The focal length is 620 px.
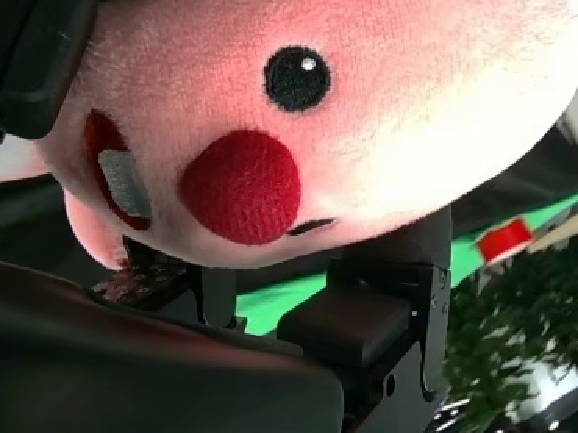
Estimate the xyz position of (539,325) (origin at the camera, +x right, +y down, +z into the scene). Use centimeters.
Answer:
(199.7, 87.4, 472.1)

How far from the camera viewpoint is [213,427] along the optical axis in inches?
2.71

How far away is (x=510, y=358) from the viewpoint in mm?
4872

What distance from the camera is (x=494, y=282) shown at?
15.478ft

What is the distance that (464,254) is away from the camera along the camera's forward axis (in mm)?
1020

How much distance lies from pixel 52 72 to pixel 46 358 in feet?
0.093

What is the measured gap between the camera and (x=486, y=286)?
473.7cm

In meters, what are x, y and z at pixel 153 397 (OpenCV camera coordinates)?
(-0.013, 0.018, 0.064)

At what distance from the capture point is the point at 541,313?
4.680 m

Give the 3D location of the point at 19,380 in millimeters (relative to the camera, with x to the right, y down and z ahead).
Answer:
(-24, 14, 57)

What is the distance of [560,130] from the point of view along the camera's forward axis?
3.414ft

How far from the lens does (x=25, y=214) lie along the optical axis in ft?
2.585

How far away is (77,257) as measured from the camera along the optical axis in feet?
2.534
